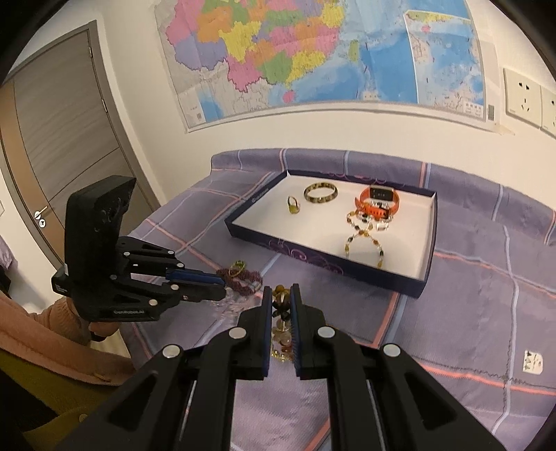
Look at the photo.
Q1. Calculate the distance from pixel (174, 286) to pixel (456, 217). (in centimeters)
A1. 39.5

Q2. What's the range from the camera to pixel (247, 406), in centimeters?
A2. 15.2

Q3. Estimate the distance between the camera and pixel (373, 160). (in centimeters)
A3. 37.5

Q4. Tell me the distance from the viewpoint to pixel (174, 286). (in centimeters)
A4. 17.2

Q5. how much deeper in the frame is pixel (238, 289) than pixel (108, 235)
(in centimeters)
A5. 11.8

